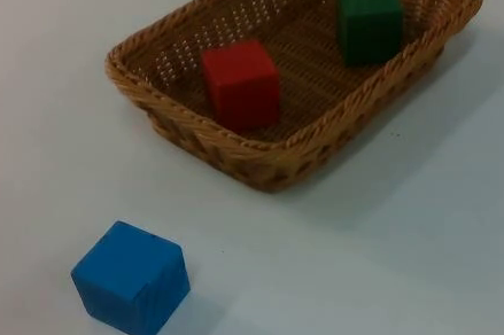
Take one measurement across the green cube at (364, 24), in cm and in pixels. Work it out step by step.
Actual span ≈ 5.4 cm
Opposite edges: (338, 24), (402, 24)
Span in the image = 402 - 338 = 64 px
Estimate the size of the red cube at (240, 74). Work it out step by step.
Actual span ≈ 6.5 cm
Opposite edges: (234, 45), (253, 127)
Span in the image = √((253 - 234)² + (127 - 45)²) = 84 px
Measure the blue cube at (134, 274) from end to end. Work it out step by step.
Actual span ≈ 6.8 cm
Opposite edges: (100, 321), (161, 239)
Span in the image = √((161 - 100)² + (321 - 239)²) = 102 px
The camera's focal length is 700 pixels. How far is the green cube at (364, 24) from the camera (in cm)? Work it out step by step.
Depth = focal length · actual span / span in the image = 700 · 5.4 / 64 = 59.1 cm
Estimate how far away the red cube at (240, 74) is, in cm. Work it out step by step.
Depth = focal length · actual span / span in the image = 700 · 6.5 / 84 = 54.2 cm
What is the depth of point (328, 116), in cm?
49.5
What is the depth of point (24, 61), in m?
0.65
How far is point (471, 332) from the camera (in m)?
0.45
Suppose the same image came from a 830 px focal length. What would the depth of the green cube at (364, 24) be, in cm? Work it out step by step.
Depth = focal length · actual span / span in the image = 830 · 5.4 / 64 = 70.0 cm
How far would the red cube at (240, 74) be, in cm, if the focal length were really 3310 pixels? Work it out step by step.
Depth = focal length · actual span / span in the image = 3310 · 6.5 / 84 = 256.1 cm
